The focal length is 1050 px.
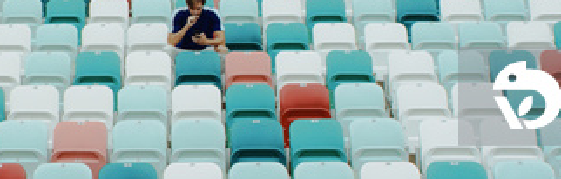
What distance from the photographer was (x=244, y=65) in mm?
7777

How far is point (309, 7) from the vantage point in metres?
8.95

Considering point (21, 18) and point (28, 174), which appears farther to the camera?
point (21, 18)

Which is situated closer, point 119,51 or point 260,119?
point 260,119

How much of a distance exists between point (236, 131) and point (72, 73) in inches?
71.0

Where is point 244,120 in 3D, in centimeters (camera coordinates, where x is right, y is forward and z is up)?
(-23, 682, -20)

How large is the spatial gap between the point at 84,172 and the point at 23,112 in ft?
3.85

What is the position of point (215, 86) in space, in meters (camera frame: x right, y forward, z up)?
(-0.47, 7.47, 0.02)

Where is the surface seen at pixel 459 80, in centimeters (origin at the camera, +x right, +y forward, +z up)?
(130, 784, 7)

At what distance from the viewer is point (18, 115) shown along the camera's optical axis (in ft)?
23.1

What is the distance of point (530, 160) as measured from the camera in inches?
256

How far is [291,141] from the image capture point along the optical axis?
6716mm

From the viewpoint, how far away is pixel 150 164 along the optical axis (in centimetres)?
639

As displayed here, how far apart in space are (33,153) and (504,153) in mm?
2983

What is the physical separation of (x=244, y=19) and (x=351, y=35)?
1.00 meters

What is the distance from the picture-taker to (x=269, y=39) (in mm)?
8386

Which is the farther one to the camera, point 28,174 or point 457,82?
point 457,82

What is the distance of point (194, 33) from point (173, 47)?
0.21m

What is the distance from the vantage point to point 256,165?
6242mm

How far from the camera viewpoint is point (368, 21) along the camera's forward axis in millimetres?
8983

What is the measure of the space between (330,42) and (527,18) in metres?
1.98
